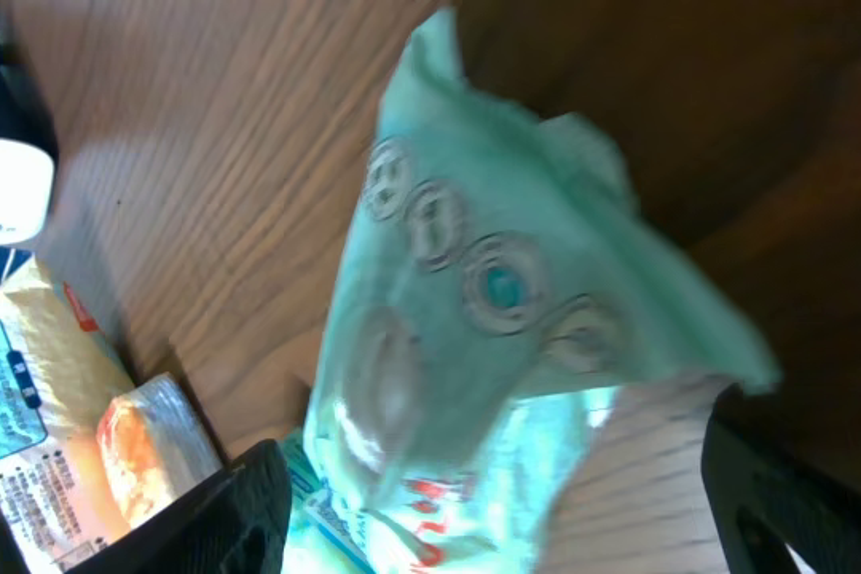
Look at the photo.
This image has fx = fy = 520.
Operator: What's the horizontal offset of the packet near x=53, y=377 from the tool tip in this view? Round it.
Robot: left by 19cm
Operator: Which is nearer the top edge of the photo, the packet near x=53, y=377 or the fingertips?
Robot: the packet near x=53, y=377
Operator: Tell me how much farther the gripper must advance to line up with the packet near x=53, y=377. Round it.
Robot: around 12cm
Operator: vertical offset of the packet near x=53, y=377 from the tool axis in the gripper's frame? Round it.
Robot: down by 6cm
